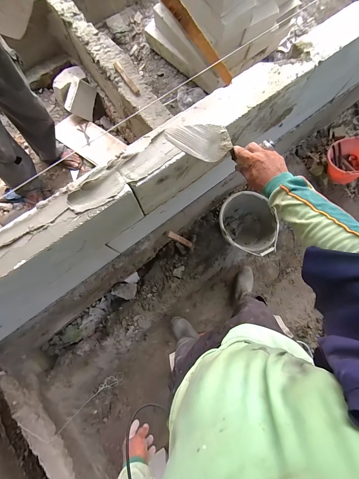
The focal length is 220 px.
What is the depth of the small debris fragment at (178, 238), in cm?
115.2
